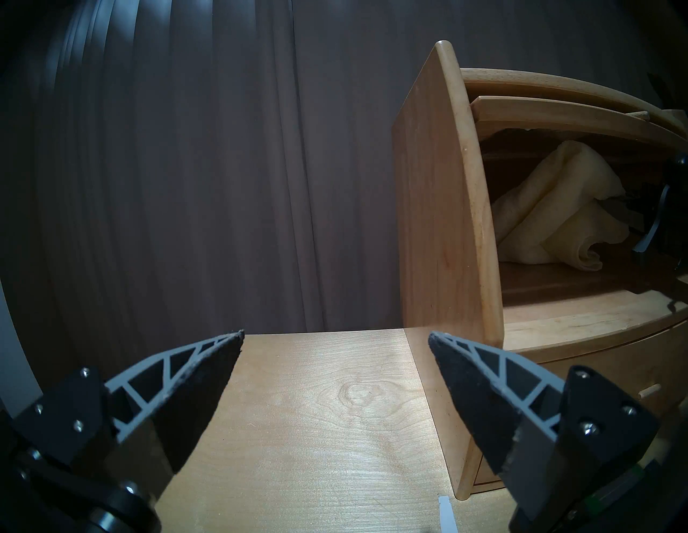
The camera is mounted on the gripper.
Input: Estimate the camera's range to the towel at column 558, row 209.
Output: 257 mm.
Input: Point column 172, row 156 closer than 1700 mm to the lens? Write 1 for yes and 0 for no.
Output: 1
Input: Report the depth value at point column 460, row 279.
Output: 196 mm.
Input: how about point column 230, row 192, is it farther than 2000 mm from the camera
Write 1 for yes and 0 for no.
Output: 0
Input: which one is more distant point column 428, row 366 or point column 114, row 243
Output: Point column 114, row 243.
